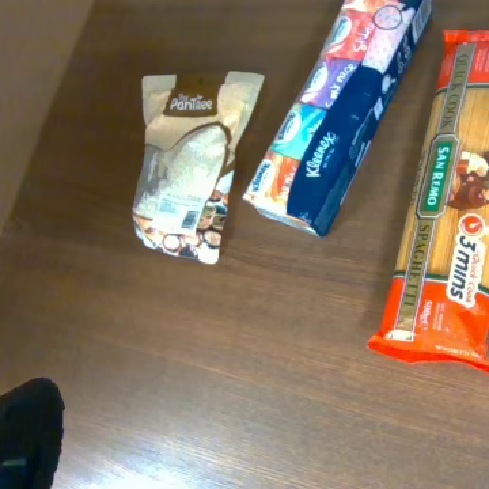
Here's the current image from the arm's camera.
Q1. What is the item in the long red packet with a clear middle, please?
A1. A packet of spaghetti

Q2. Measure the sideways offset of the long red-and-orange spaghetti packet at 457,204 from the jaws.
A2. Best guess: 12.4 centimeters right.

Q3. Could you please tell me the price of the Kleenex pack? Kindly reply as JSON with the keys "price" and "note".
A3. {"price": null, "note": "The price can't be told from the photo."}

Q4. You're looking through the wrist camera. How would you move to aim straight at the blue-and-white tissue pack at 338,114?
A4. Shift 3.0 centimeters right and 0.3 centimeters up.

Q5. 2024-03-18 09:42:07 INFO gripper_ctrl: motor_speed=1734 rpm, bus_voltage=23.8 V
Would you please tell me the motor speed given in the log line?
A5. 1734 rpm

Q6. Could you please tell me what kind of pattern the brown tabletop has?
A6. Wood grain

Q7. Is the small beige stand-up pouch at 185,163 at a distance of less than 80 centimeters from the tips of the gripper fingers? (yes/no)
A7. Yes

